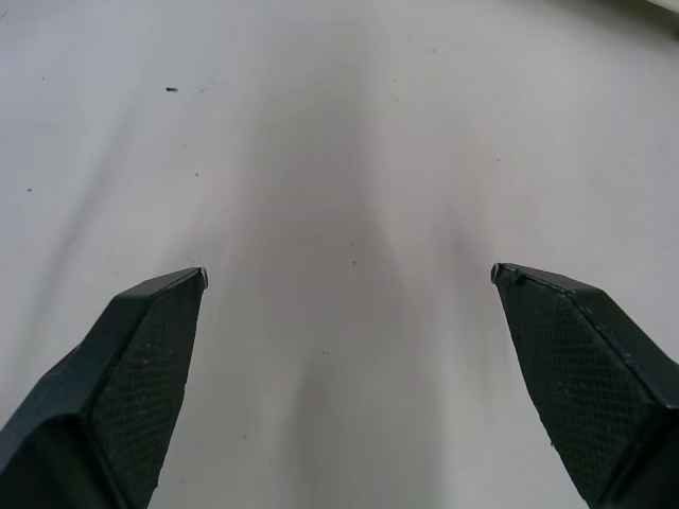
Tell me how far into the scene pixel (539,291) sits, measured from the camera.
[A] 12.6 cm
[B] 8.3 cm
B
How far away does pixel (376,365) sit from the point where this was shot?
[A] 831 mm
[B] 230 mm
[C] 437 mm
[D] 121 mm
D
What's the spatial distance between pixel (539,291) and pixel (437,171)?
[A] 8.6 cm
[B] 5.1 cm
A
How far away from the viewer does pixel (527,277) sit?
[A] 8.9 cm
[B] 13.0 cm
A
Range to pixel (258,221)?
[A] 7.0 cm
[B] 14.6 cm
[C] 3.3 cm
B
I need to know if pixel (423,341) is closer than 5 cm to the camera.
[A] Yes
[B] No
B
